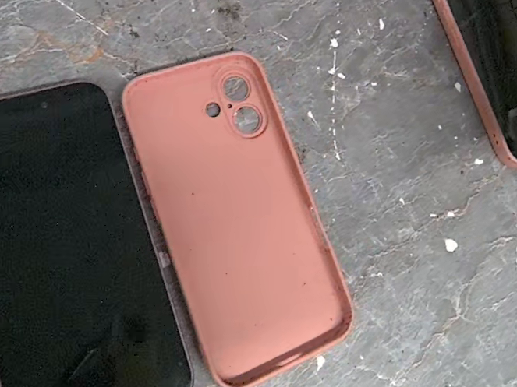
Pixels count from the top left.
The bare phone at <64, 268>, when compared with the empty case at <234, 219> in the photo, sits on the left.
The horizontal direction the cased phone at <481, 26> must move in the image to reach the empty case at <234, 219> is left.
Sliding the empty case at <234, 219> over to the cased phone at <481, 26> would move it in the image in this vertical direction: up.
Compared with the bare phone at <64, 268>, the cased phone at <481, 26> is, in distance from the camera, farther.
Sliding the cased phone at <481, 26> over to the bare phone at <64, 268> would move it in the image in this vertical direction: down.
